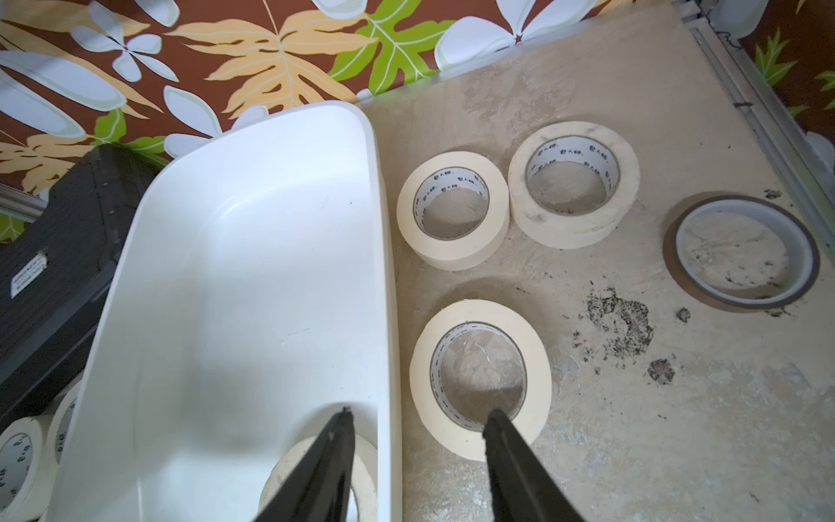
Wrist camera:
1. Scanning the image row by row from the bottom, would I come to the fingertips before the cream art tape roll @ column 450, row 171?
Yes.
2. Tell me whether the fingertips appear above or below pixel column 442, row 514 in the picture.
The fingertips appear above pixel column 442, row 514 in the picture.
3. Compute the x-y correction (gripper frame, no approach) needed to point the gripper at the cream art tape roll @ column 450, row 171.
The gripper should go 3.6 cm right and 2.6 cm up.
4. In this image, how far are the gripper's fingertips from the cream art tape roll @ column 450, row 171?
Looks like 27.1 cm.
